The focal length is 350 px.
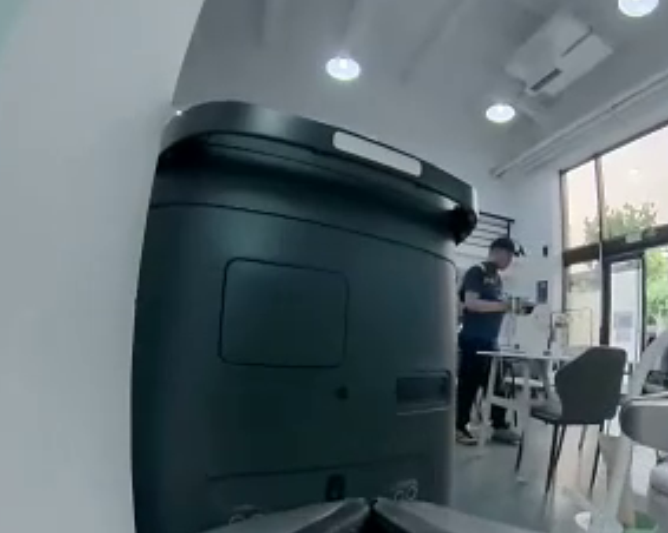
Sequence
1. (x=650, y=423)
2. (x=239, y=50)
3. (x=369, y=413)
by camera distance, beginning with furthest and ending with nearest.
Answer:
(x=239, y=50)
(x=369, y=413)
(x=650, y=423)

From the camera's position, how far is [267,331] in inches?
16.21

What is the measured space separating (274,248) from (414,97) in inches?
261.54

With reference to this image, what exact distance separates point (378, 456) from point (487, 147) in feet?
23.305

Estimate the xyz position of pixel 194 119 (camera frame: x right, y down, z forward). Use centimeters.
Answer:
(-15.6, -16.8, 38.6)

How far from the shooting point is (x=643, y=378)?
0.283 meters

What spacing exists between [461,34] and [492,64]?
0.775 m

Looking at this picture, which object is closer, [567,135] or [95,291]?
[95,291]

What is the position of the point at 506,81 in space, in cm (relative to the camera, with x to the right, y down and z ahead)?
(277.3, -316.6, 533.3)

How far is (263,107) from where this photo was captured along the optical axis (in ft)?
1.290

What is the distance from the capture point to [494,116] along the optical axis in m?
5.824

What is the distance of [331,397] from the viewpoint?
0.428 meters

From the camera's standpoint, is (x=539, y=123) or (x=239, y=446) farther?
(x=539, y=123)

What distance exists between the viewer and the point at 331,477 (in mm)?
409

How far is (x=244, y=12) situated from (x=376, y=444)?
6.042 meters

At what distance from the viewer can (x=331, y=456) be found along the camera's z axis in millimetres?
413

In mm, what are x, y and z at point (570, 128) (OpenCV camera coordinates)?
(3769, -2381, 5053)

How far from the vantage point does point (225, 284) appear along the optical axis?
0.405m

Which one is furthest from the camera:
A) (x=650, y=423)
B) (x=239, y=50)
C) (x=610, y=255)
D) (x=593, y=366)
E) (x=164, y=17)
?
(x=239, y=50)

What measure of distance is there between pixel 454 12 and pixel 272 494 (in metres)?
5.775

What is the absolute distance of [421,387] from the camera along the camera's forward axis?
0.502 m

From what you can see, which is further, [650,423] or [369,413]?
[369,413]

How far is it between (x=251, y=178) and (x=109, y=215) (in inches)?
8.30
